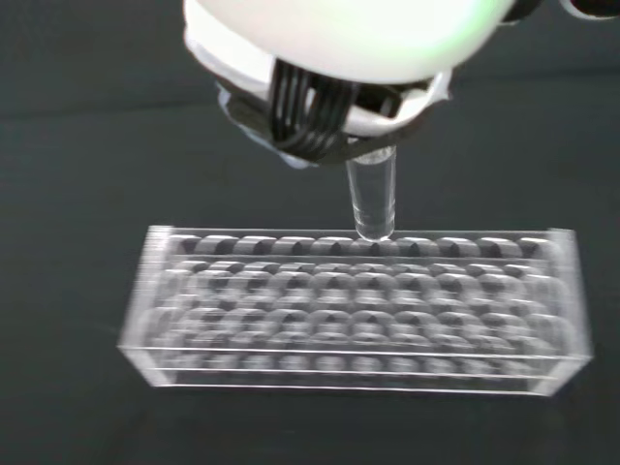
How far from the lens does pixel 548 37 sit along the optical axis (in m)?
0.553

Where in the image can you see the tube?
(372, 199)

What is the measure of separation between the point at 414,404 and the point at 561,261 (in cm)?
13.9

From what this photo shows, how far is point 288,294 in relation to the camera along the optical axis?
16.63 inches

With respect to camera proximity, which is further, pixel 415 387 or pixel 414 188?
pixel 414 188

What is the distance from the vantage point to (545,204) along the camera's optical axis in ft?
1.506

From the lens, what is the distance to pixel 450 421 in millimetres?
378

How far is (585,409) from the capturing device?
380mm

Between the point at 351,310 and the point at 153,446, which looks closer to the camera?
the point at 153,446

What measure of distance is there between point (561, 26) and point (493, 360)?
0.343 meters

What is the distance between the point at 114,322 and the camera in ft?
1.383

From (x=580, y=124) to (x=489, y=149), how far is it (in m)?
0.082

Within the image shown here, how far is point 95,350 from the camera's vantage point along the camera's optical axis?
0.411 metres

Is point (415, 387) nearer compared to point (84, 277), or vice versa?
point (415, 387)

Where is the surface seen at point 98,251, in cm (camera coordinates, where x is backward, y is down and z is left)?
(-45.2, 1.4, 16.3)

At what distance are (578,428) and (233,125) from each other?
0.348m

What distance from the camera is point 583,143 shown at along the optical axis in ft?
1.600

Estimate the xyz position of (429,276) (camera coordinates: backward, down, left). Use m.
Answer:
(-0.427, 0.031, -0.084)
